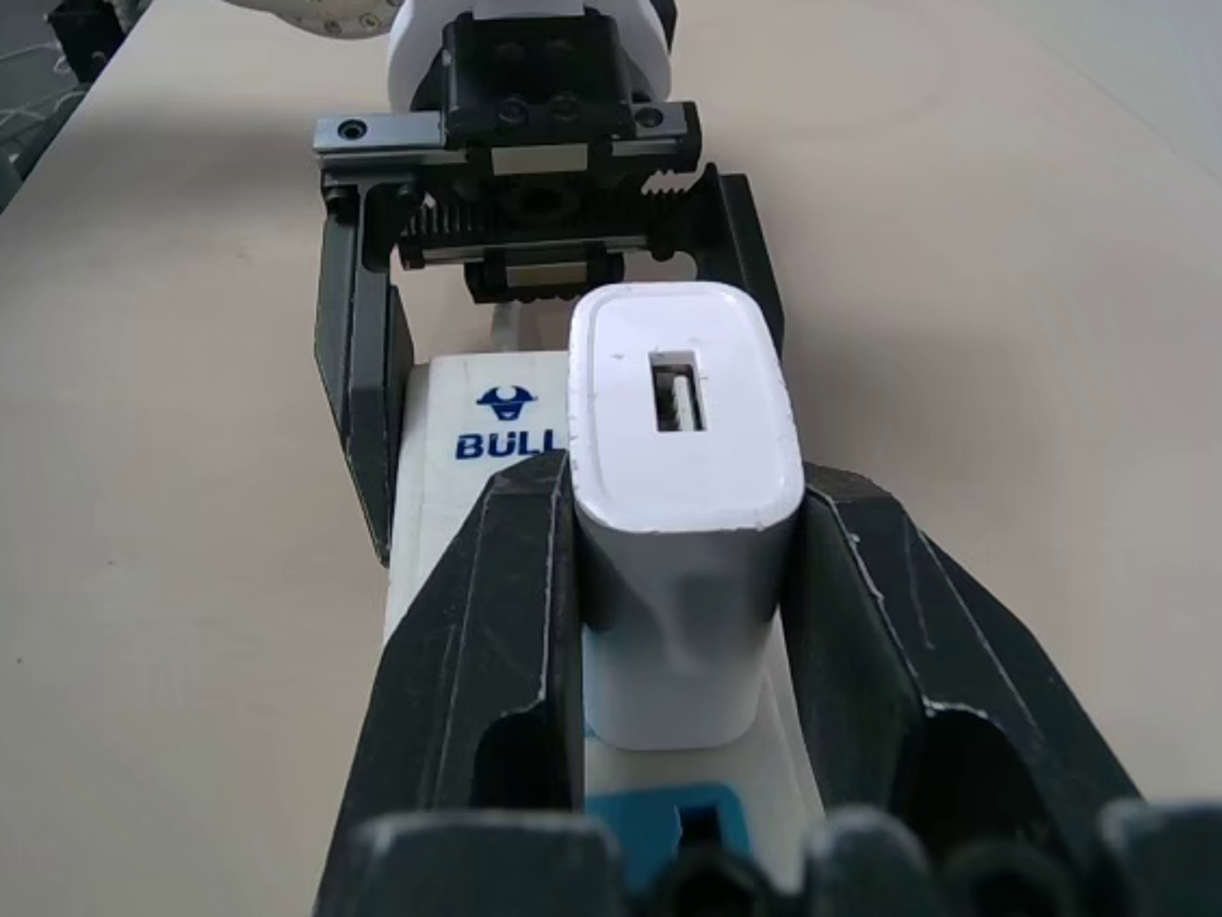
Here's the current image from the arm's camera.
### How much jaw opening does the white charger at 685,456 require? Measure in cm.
2.1 cm wide.

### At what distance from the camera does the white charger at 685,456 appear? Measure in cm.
Somewhere near 8.7 cm.

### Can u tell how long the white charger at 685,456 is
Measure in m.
Roughly 0.058 m at its longest.

